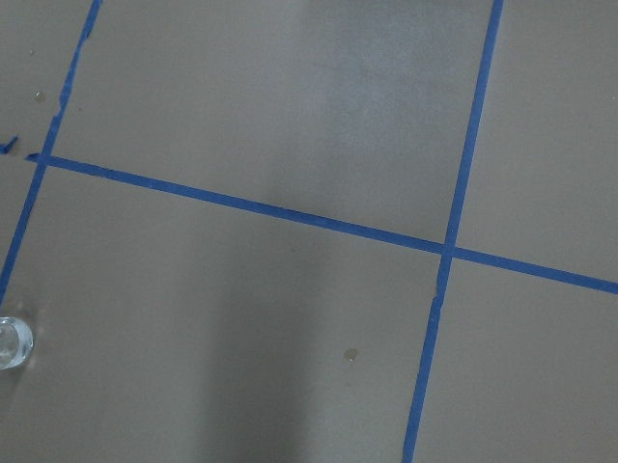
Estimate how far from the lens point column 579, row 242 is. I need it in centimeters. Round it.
41 centimeters

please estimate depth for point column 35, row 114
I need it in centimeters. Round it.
45 centimeters

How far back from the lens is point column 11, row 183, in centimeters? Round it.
44 centimeters

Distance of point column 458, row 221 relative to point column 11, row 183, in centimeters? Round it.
44 centimeters

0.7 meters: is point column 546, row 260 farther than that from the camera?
nope

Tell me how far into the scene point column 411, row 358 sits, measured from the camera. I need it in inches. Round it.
16 inches

